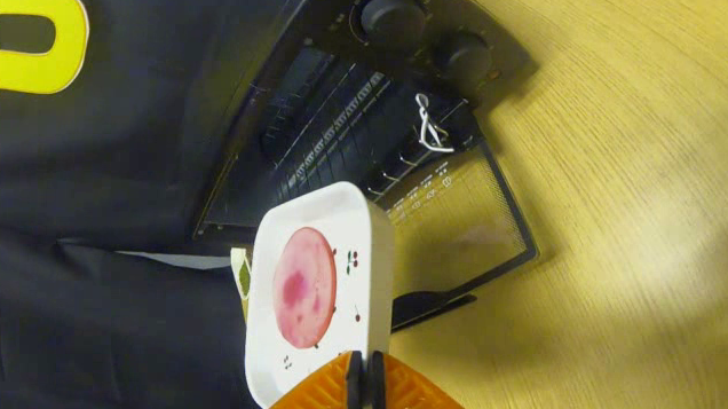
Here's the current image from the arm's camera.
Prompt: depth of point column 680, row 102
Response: About 162 millimeters

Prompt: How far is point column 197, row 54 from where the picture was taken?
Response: About 592 millimeters

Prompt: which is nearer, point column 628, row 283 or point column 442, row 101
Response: Point column 628, row 283

